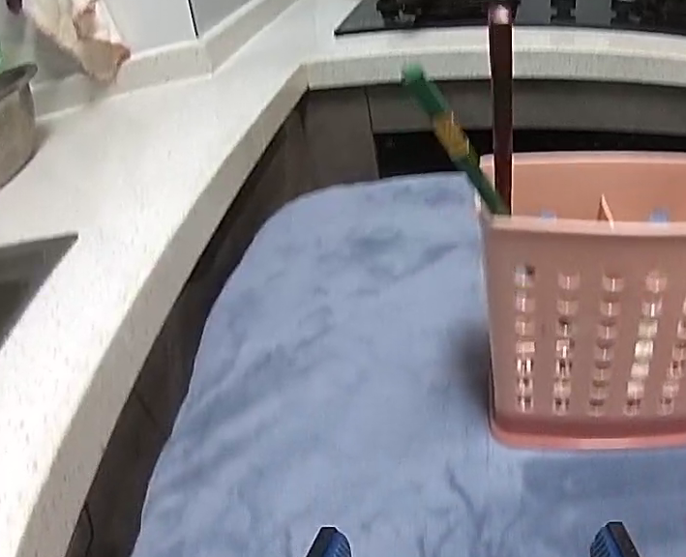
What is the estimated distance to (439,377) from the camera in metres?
0.358

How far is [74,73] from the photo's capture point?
0.819 meters

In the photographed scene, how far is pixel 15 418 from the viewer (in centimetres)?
33.6

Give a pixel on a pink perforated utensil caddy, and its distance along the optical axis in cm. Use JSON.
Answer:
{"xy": [638, 325], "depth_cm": 24.2}

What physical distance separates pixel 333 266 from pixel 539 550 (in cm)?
28.3

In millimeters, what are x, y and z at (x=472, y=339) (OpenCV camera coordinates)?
(84, 40, 379)

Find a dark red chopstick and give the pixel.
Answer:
[499,107]

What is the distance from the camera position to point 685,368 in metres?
0.251

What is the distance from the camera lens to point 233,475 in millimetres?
333

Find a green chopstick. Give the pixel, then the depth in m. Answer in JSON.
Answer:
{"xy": [454, 136], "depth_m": 0.203}

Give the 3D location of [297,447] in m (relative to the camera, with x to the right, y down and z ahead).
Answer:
(-0.028, 0.097, 0.339)

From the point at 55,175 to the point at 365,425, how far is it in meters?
0.512

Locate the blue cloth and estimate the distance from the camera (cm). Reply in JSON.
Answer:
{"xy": [372, 451], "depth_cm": 32.5}

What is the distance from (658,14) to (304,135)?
582mm

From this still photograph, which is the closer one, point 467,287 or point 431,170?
point 467,287

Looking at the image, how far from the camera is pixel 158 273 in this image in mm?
437

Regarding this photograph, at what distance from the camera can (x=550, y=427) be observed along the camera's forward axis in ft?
0.973

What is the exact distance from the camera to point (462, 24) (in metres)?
0.806

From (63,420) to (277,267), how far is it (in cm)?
22.6

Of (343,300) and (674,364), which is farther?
(343,300)

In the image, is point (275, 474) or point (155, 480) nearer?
point (275, 474)
